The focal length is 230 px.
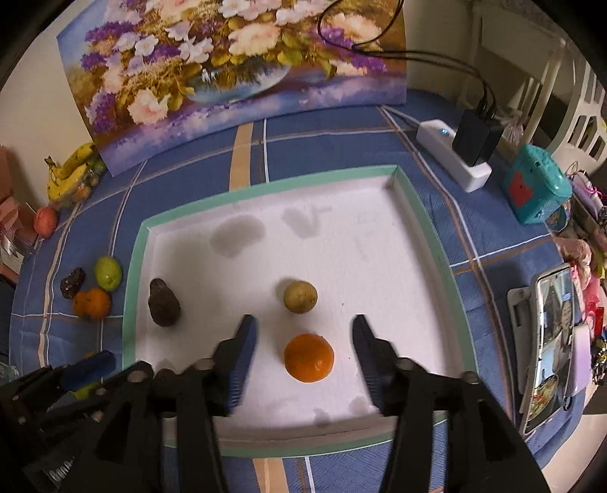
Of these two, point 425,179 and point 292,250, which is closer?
point 292,250

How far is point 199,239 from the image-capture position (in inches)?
9.06

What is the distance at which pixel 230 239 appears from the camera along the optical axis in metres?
0.225

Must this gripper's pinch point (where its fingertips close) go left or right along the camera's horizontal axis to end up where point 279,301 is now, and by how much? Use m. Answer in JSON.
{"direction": "left", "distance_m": 0.020}

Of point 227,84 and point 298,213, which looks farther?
point 227,84

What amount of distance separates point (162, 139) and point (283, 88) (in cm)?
22.3

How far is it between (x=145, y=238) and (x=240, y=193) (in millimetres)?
124

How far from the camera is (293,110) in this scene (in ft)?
1.045

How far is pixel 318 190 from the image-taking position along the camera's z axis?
22.8 cm

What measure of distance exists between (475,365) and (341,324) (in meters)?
0.114

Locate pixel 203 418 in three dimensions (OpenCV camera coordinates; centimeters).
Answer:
(-2.8, 4.5, 5.1)

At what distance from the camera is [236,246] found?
0.221 metres

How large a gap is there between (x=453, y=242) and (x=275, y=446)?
24.3 centimetres

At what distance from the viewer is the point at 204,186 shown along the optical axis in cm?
26.1

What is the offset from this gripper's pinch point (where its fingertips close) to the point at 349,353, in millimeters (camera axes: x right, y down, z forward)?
(35, 36, 39)

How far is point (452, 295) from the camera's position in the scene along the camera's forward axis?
155 millimetres

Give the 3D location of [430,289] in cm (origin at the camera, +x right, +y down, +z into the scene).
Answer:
(11.1, 2.5, 18.0)

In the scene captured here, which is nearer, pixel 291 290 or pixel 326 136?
pixel 291 290

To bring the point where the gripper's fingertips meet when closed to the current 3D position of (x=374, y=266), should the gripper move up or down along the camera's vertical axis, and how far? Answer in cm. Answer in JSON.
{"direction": "up", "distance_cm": 3.1}

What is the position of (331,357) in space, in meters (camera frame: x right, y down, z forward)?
(0.019, 0.065, 0.146)

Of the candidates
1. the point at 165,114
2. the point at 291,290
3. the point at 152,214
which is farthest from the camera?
the point at 165,114

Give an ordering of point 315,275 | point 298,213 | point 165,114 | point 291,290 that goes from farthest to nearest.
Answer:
1. point 165,114
2. point 298,213
3. point 315,275
4. point 291,290

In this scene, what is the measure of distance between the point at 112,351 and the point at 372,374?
0.898 feet

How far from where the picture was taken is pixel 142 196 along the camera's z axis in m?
0.281

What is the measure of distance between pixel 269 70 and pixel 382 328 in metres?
0.368

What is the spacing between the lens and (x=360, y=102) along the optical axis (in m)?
0.314

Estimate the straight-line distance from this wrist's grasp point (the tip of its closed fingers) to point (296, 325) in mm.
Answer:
56
